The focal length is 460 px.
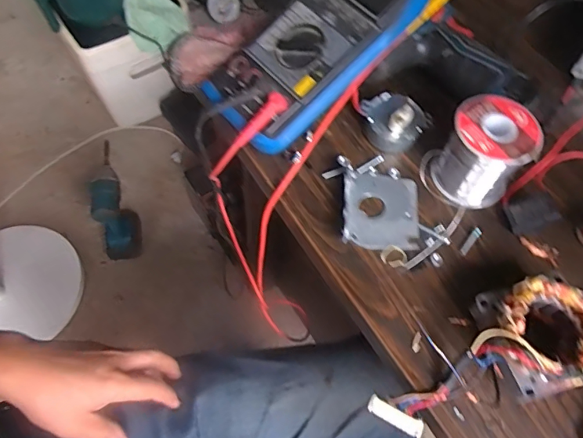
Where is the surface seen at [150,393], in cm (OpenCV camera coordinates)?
(-13.5, 16.7, 44.3)

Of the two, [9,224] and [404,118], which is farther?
[9,224]

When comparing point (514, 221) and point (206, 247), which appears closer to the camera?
point (514, 221)

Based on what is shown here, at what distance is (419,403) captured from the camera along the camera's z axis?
316 mm

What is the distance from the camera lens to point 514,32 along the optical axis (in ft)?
1.59

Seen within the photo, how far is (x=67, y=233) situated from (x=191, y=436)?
91.2 cm

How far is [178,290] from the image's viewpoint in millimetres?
1158

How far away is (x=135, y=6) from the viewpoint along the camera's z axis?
1112 millimetres

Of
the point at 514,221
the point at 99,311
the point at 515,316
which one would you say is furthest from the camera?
the point at 99,311

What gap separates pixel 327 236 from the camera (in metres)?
0.38

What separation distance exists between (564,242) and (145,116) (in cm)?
119.7

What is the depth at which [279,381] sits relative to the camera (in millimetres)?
489

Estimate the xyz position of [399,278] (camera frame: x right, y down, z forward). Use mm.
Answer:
(85, 46, 363)

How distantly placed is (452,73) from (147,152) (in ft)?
3.46

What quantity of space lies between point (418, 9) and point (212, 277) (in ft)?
2.92

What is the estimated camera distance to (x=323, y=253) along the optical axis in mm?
375

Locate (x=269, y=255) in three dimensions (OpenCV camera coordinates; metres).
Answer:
(-0.048, 0.079, 1.009)

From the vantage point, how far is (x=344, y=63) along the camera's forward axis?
381mm

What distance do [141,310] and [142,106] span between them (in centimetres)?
57.6

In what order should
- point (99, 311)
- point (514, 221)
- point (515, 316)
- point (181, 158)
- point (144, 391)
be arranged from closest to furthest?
1. point (515, 316)
2. point (514, 221)
3. point (144, 391)
4. point (99, 311)
5. point (181, 158)

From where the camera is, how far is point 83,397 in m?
0.41

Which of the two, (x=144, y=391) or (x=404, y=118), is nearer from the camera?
(x=404, y=118)

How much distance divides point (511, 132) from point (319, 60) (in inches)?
6.32
